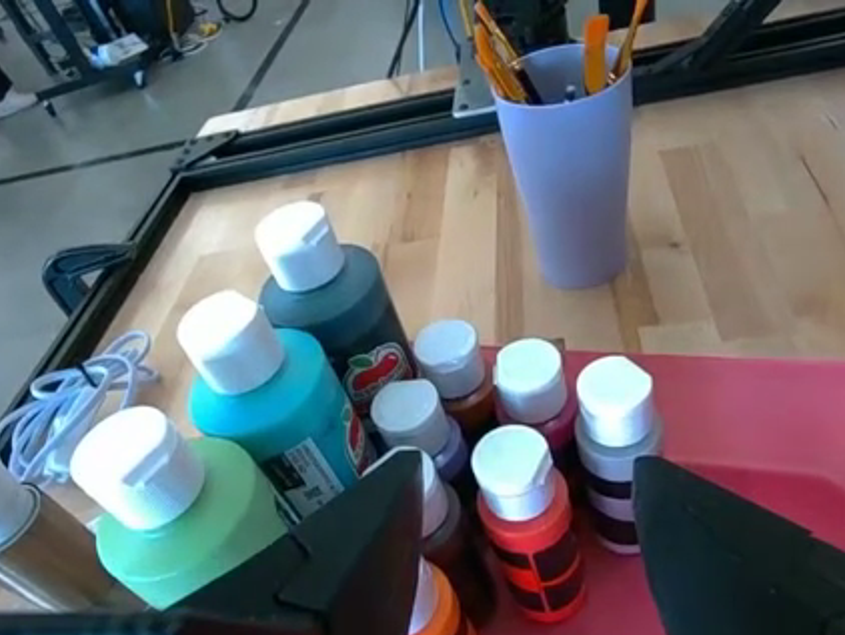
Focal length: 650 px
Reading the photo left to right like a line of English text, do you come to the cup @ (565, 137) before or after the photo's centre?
After
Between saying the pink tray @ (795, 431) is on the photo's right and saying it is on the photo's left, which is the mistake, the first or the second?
The second
